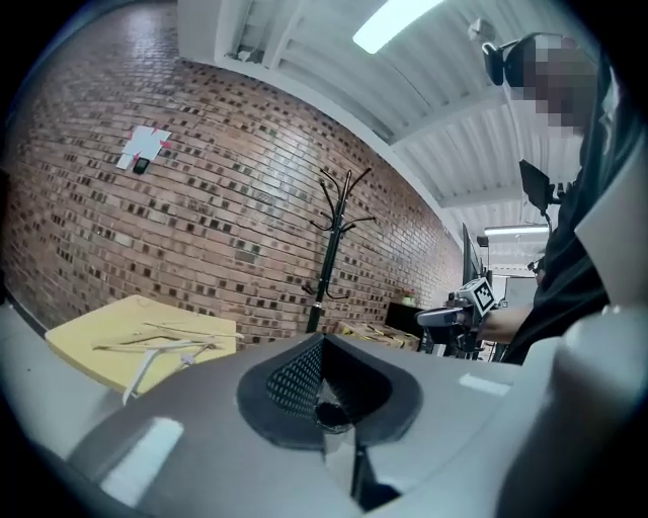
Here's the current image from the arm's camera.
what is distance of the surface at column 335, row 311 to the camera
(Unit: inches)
44 in

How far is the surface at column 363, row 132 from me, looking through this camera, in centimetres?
129 cm

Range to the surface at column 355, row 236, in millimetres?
1214 mm

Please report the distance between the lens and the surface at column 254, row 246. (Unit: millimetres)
846 mm

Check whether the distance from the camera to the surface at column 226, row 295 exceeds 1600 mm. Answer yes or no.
no

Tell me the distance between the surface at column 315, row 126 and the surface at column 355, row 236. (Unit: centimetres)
97 cm

